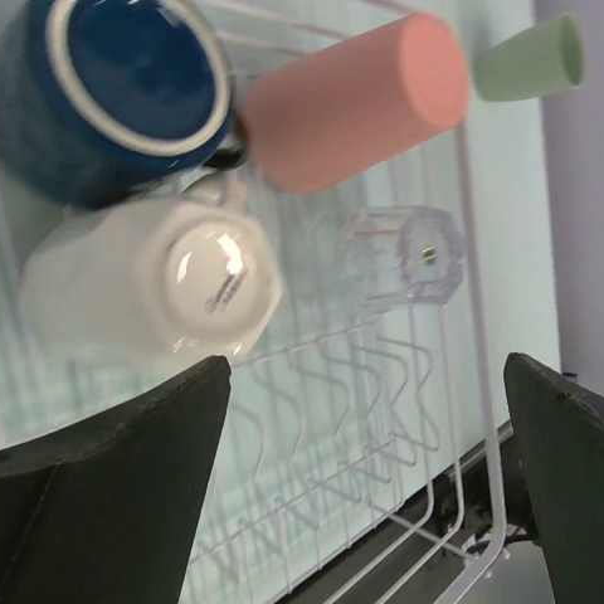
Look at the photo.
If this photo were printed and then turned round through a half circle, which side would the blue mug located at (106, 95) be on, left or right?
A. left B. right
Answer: B
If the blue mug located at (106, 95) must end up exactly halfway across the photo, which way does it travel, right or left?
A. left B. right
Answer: B
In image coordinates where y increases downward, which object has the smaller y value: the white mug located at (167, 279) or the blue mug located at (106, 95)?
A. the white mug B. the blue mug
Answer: B
